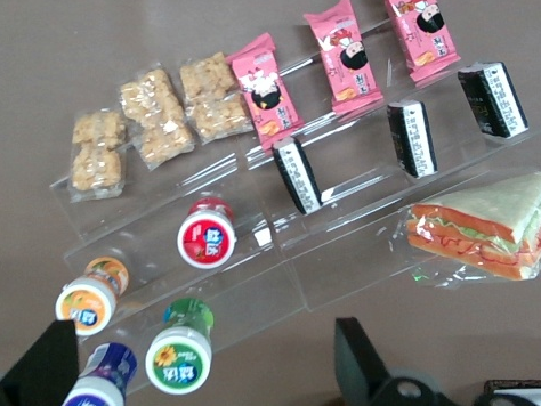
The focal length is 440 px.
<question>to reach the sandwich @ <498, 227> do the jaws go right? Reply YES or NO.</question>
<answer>YES</answer>
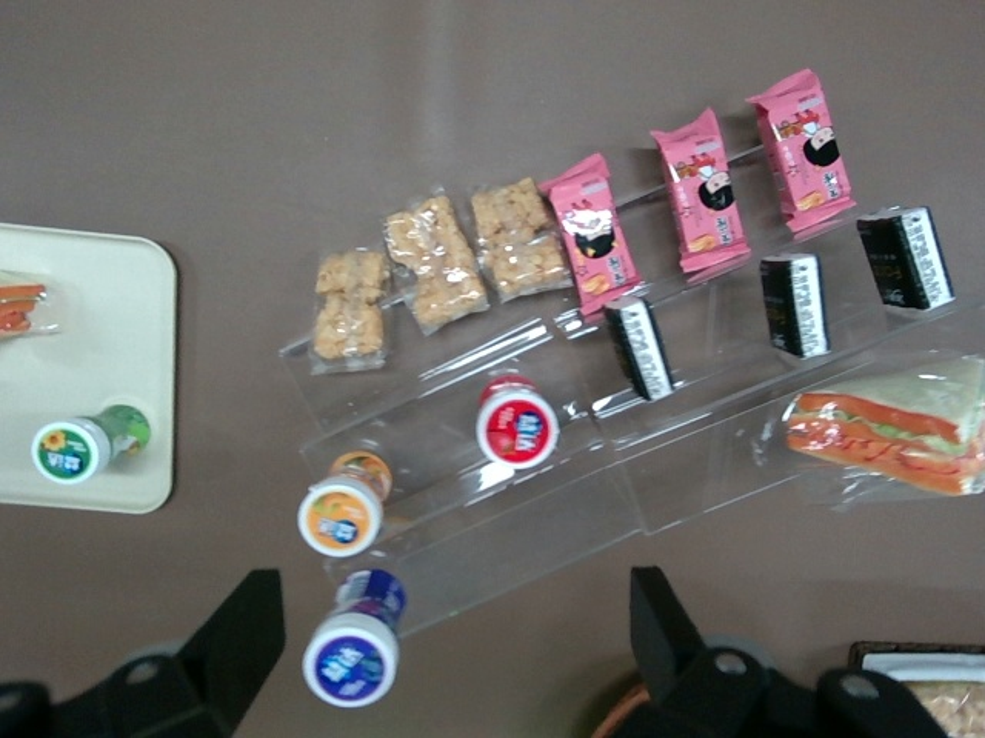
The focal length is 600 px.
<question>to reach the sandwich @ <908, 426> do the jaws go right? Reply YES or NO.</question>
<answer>YES</answer>
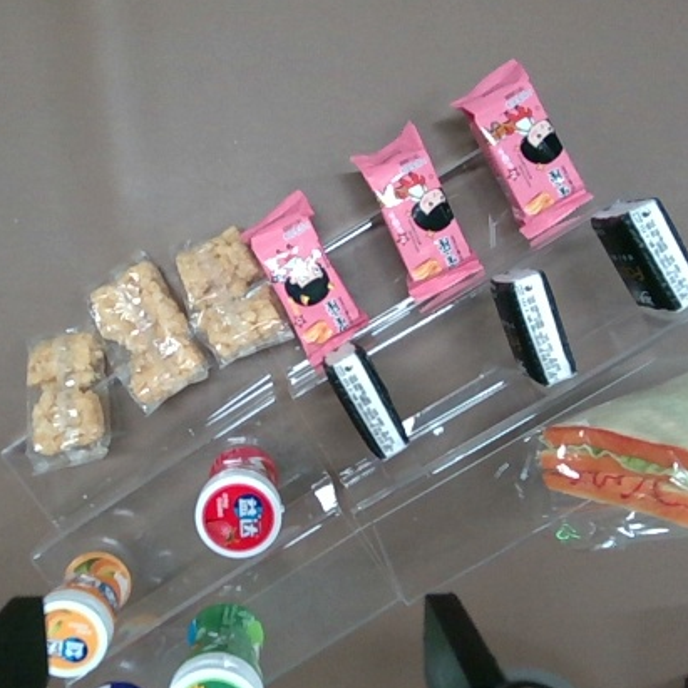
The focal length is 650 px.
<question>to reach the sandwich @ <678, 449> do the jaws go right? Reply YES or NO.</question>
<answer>YES</answer>
